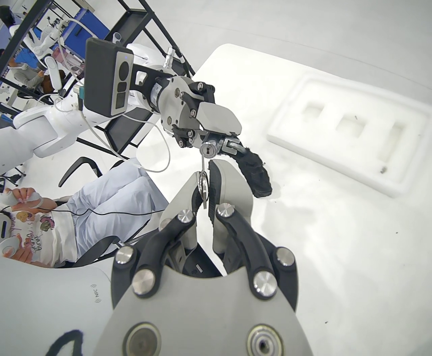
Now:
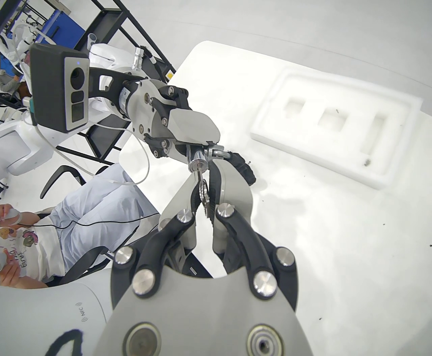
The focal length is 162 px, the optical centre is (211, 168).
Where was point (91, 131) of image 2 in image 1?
[110, 126]
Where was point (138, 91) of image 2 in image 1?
[169, 86]
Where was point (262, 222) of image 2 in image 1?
[272, 224]
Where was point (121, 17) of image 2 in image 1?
[146, 18]
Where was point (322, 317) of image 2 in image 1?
[328, 320]
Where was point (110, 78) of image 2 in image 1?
[144, 74]
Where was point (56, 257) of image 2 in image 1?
[70, 243]
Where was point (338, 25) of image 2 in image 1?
[360, 32]
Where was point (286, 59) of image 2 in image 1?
[305, 64]
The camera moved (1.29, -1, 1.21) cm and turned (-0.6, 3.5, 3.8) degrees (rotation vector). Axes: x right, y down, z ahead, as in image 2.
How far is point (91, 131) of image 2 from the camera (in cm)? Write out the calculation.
Match in image 1: (110, 126)
Lens distortion: small
With the camera's turn undone = (110, 126) rotated by (0.6, -3.5, -3.8) degrees = (93, 130)
Shift in x = 93 - 91 = 2 px, too small to triangulate
Estimated depth ≈ 120.5 cm
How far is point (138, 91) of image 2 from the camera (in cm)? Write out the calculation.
Match in image 1: (169, 86)
Lens distortion: small
With the camera's turn undone = (169, 86) rotated by (0.6, -3.5, -3.8) degrees = (152, 86)
Shift in x = 152 - 138 = 14 px
Pixels from centre = 152 - 211 = -59 px
Depth = (focal length * move right - pixels from centre * move ahead) / shift = (162 * 1.29 - (-59) * 1.21) / 14 = (208.98 - (-71.39)) / 14 = 280.37 / 14 = 20.0 cm
